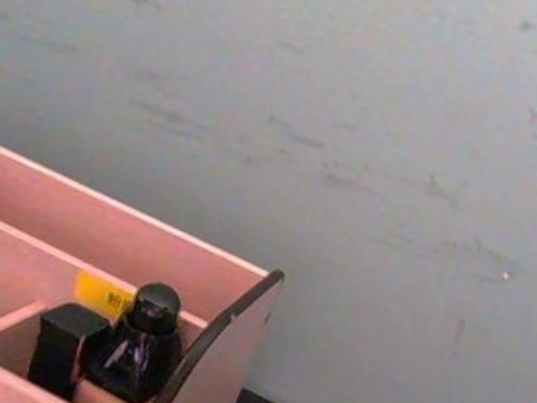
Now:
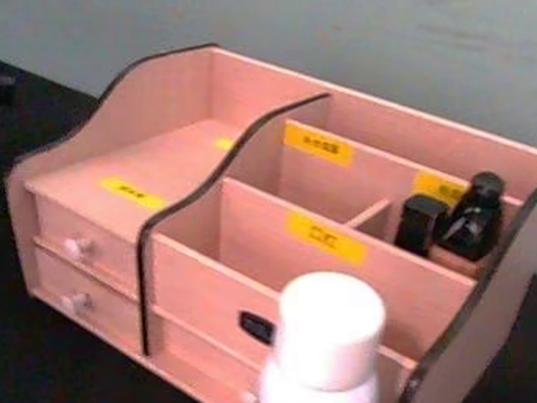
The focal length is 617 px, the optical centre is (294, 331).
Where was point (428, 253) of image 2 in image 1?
[74, 388]
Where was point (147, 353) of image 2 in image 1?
out of view
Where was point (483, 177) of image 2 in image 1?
[155, 290]
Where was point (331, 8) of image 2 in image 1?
[25, 60]
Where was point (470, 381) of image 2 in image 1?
out of view
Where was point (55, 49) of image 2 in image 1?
out of view
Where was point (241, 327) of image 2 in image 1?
out of view
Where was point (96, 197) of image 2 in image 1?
out of view
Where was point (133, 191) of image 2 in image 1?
out of view
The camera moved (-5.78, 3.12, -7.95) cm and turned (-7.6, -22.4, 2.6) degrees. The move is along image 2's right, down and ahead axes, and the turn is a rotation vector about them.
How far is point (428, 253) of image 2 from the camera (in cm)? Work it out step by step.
In image 1: (74, 388)
Lens distortion: small
Without the rotation = (74, 388) rotated by (7.6, 22.4, -2.6) degrees = (325, 308)
Disparity in x = 325 - 428 = -103 px
Pixels from centre = 325 - 294 = 31 px
Depth = (focal length * move right - pixels from centre * move ahead) / disparity = (617 * (-5.78) - 31 * (-7.95)) / (-103) = (-3566.26 - (-246.45)) / (-103) = -3319.81 / (-103) = 32.2 cm
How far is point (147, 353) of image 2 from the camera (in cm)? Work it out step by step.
In image 1: out of view, so can't triangulate
Depth ≈ 37.2 cm
